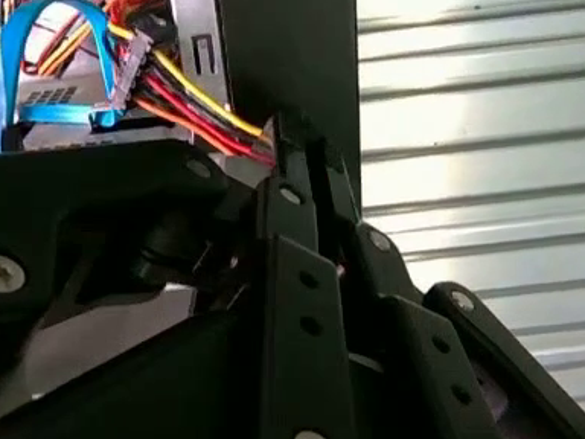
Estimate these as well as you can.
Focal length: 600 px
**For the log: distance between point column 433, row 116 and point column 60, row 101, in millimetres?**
217 millimetres

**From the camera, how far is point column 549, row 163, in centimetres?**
39.4 centimetres

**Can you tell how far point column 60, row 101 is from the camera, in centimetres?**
26.8 centimetres

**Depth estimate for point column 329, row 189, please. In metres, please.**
0.150 metres

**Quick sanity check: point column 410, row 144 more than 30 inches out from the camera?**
no

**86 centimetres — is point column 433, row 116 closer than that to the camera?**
yes

